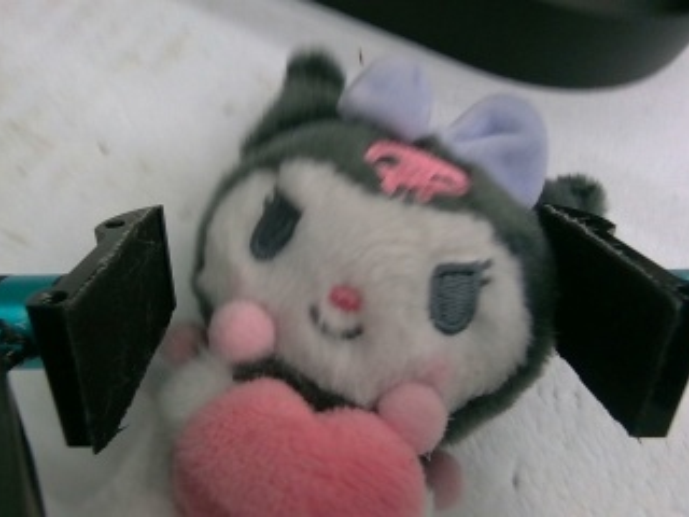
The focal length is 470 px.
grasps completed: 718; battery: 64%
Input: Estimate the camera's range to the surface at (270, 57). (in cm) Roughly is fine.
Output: 15 cm
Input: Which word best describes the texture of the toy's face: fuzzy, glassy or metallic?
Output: Fuzzy
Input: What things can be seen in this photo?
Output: A plush character toy with a heart, a pair of black gripper jaws and a white surface are in view.
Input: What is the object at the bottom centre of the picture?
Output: It is a soft pink heart.
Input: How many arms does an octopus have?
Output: An octopus has eight arms.
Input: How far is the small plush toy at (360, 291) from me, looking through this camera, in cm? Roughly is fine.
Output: 6 cm
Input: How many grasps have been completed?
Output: 718 grasps have been completed.
